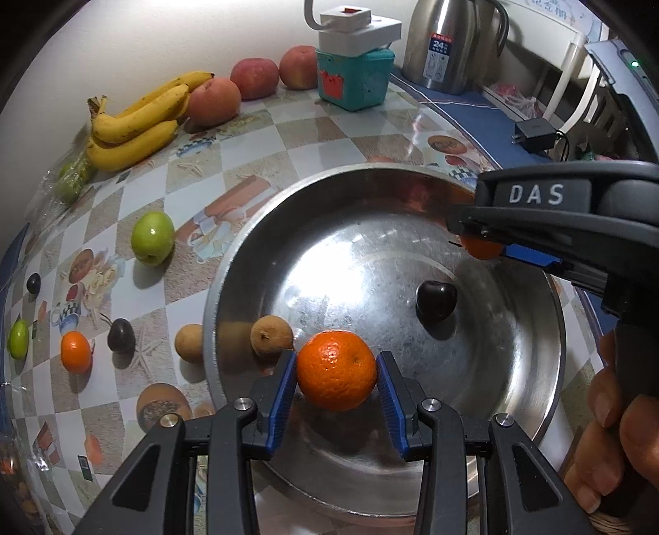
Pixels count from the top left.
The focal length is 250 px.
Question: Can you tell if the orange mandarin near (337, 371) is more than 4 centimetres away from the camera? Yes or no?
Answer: Yes.

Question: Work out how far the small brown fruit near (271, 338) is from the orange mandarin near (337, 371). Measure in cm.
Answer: 4.6

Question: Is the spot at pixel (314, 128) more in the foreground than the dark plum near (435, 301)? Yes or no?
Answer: No.

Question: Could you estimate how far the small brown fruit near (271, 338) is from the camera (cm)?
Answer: 13.4

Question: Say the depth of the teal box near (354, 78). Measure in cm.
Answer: 21.7

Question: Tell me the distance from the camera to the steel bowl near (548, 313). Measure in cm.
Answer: 13.5

